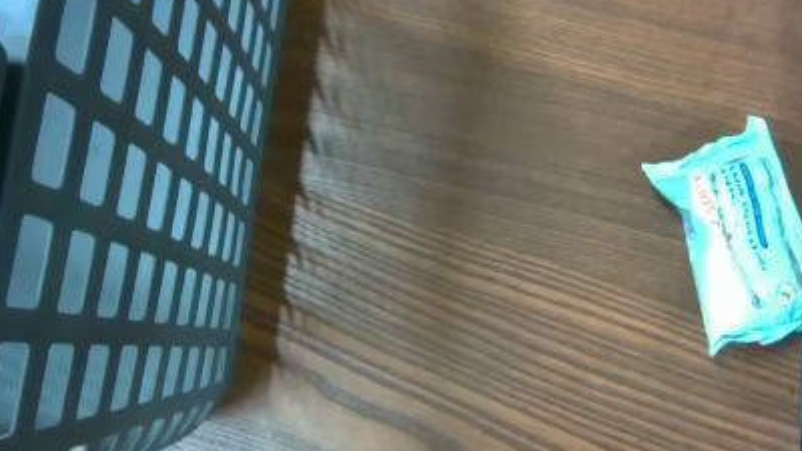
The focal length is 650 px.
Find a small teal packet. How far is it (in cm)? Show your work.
Position in the image: (726, 189)
Edges: (705, 146), (776, 340)
Size in the image = sqrt((776 - 705)**2 + (340 - 146)**2) = 207 px
Actual size ~ 11.5 cm
Distance = focal length * actual size / size in the image = 650 * 11.5 / 207 = 36.1 cm
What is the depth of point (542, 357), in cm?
39.7
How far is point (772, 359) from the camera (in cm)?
38.2
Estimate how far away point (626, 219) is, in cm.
40.4
